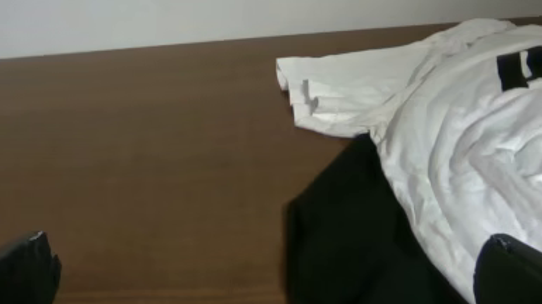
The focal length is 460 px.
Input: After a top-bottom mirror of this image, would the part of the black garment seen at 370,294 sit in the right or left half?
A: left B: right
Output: B
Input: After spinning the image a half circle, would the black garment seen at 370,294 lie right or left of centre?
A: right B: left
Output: B
